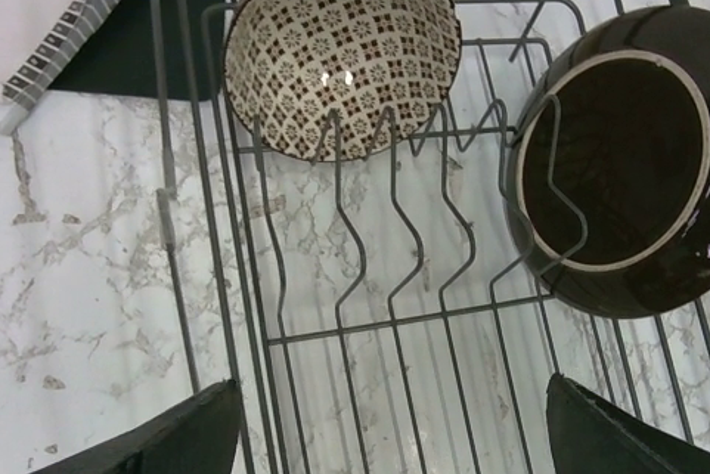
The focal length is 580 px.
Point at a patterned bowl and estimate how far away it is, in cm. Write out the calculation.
Position in the image: (346, 18)
Endpoints: (225, 63), (458, 63)
Size in the image = 458 - 225 = 233 px
Physical size ~ 11.3 cm
Distance from the camera = focal length * physical size / size in the image = 580 * 11.3 / 233 = 28.1 cm
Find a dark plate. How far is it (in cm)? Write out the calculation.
Position in the image: (676, 135)
Endpoints: (589, 310), (708, 13)
Size in the image = sqrt((708 - 589)**2 + (310 - 13)**2) = 320 px
Physical size ~ 15.1 cm
Distance from the camera = focal length * physical size / size in the image = 580 * 15.1 / 320 = 27.4 cm
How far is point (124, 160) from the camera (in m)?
0.33
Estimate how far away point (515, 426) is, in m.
0.35
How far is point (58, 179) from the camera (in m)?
0.32
